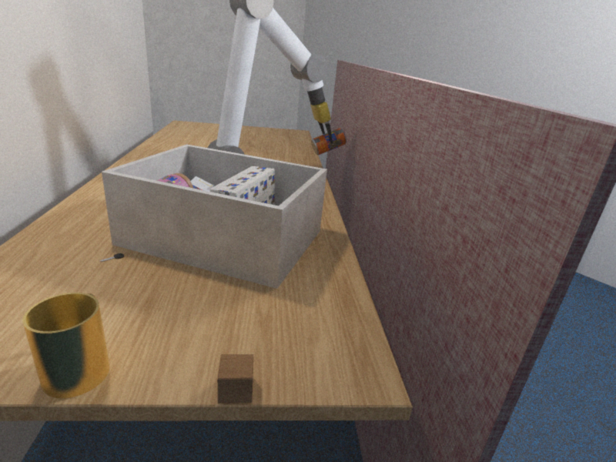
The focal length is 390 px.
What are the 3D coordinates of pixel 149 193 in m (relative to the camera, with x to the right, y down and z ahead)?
(-0.318, -0.075, 0.775)

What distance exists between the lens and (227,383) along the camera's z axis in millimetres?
498

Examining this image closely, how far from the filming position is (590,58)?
2223 mm

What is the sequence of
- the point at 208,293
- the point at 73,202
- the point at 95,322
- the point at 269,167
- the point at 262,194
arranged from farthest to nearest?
the point at 73,202 > the point at 269,167 > the point at 262,194 > the point at 208,293 > the point at 95,322

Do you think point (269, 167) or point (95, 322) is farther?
point (269, 167)

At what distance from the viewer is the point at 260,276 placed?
767 mm

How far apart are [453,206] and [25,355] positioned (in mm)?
726

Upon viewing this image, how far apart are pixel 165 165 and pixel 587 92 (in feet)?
8.115

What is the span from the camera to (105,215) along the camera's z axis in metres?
0.995

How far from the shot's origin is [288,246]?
30.58 inches

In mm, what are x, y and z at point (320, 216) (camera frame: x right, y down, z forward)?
(33, -37, 999)

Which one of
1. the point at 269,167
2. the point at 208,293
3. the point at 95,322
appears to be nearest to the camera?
the point at 95,322

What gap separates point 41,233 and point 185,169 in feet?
1.200

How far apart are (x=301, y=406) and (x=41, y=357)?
0.331 metres

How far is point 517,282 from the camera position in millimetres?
514

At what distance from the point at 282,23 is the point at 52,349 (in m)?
1.050

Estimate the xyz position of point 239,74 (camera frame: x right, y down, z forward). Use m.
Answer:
(-0.199, -0.453, 1.114)

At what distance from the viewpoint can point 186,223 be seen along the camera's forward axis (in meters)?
0.775

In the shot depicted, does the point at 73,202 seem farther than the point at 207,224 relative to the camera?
Yes

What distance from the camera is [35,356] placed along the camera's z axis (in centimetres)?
47.3

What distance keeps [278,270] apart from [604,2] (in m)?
2.555

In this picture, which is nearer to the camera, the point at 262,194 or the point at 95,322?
the point at 95,322

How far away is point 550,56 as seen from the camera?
236.6cm
